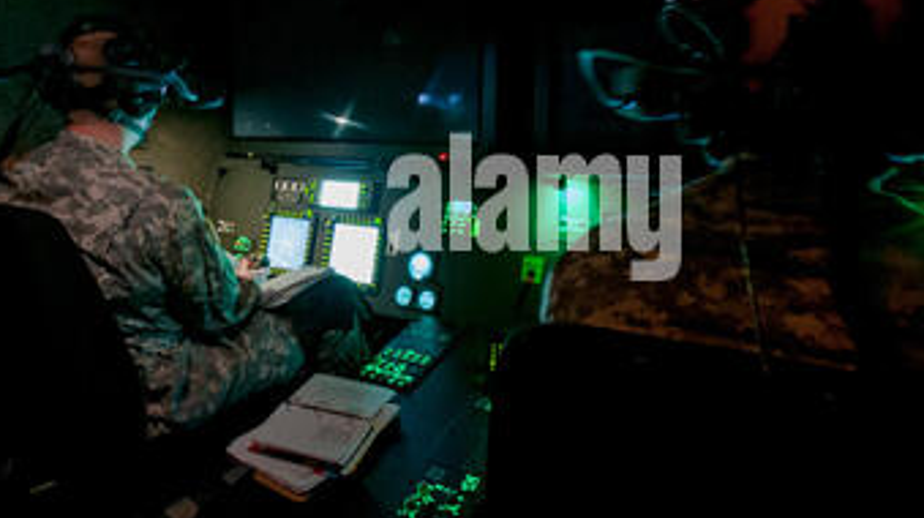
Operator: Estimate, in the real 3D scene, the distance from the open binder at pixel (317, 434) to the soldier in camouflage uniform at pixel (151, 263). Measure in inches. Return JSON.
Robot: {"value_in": 18.2}
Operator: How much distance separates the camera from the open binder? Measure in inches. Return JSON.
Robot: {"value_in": 42.0}
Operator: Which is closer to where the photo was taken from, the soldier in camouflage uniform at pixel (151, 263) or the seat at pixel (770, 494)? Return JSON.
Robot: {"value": "seat"}
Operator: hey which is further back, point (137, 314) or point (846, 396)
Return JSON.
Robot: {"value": "point (137, 314)"}
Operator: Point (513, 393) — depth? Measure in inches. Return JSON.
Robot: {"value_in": 24.2}
